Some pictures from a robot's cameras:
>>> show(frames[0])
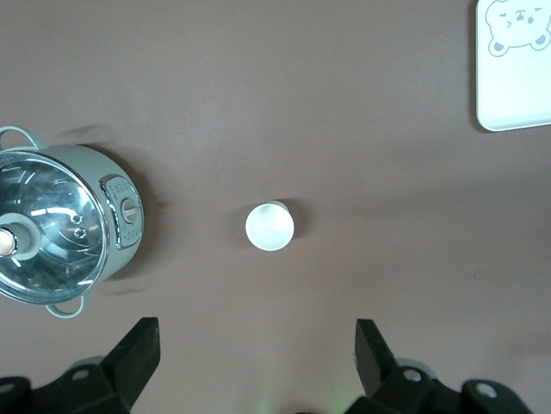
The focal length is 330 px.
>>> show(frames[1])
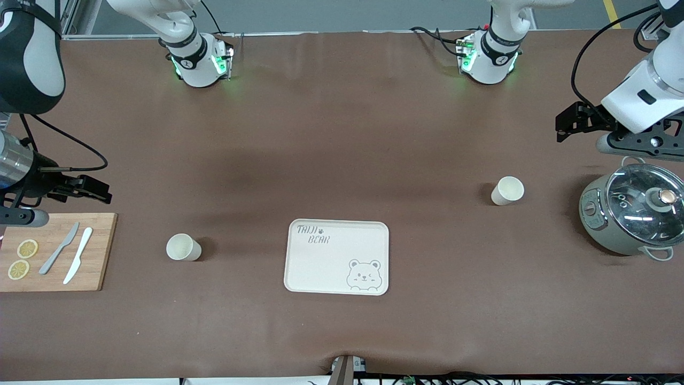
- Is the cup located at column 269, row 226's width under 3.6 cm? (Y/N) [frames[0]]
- N
